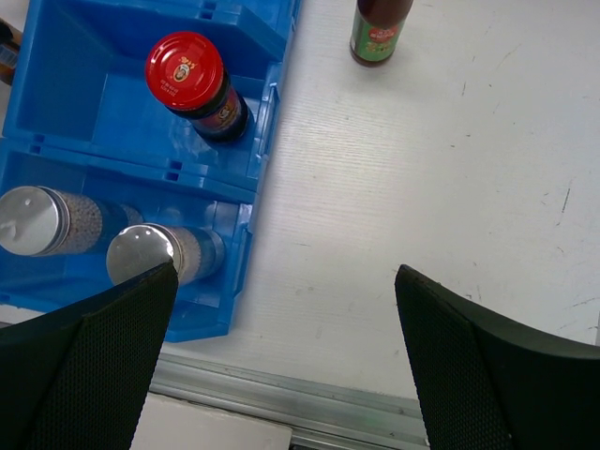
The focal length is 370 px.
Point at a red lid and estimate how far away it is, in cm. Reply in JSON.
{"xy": [184, 65], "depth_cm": 30.5}
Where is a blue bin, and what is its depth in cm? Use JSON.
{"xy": [88, 131], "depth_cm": 44.0}
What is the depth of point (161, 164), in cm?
33.3
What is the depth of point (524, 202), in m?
0.421
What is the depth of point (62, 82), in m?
0.385
